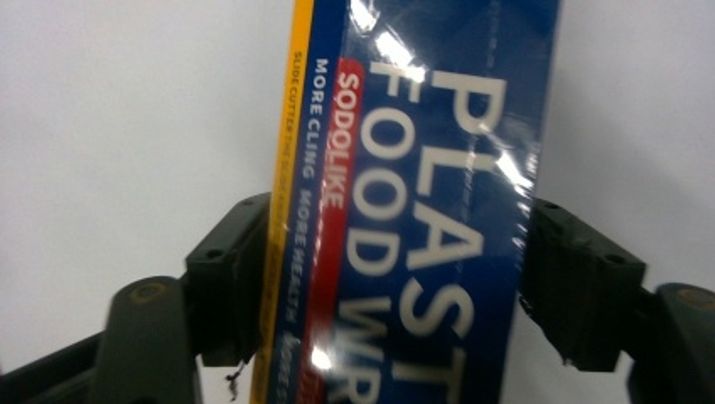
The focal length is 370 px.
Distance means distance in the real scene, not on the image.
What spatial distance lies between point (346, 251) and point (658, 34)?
0.408 ft

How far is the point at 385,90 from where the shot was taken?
0.231ft

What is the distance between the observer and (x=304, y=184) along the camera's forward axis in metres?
0.074

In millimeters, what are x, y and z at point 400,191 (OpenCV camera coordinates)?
(9, -2, 71)

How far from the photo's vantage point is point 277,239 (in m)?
0.077

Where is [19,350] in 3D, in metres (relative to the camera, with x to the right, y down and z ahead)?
(-0.131, 0.058, 0.142)

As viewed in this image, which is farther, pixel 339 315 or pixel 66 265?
pixel 66 265

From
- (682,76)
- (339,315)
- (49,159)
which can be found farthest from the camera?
(49,159)

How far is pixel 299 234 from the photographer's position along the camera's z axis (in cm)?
7.5

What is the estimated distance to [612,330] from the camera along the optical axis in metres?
0.070

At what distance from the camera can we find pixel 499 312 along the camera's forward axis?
0.228ft

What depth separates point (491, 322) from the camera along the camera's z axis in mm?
70

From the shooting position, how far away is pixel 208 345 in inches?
2.86

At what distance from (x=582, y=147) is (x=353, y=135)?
0.292ft

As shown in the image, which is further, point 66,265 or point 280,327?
point 66,265

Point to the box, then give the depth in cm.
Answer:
[422, 169], 7.0 cm

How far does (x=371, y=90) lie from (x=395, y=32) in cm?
1.2
